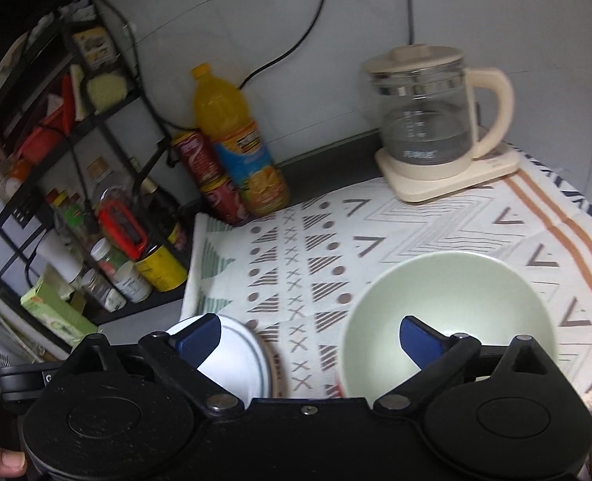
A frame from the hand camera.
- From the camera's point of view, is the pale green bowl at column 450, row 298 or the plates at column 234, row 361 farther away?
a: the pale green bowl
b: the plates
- b
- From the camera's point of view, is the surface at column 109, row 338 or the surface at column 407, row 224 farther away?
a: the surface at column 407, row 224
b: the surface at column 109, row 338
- b
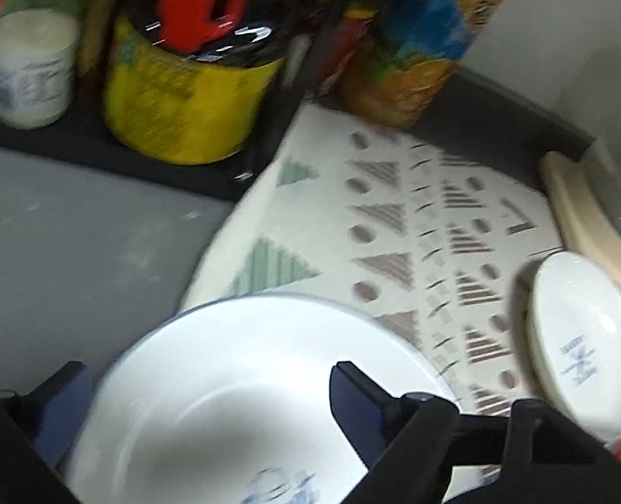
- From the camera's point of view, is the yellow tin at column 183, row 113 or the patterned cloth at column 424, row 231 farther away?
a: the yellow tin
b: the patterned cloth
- b
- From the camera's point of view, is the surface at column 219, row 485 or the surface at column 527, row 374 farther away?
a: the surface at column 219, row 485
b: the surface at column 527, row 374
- b
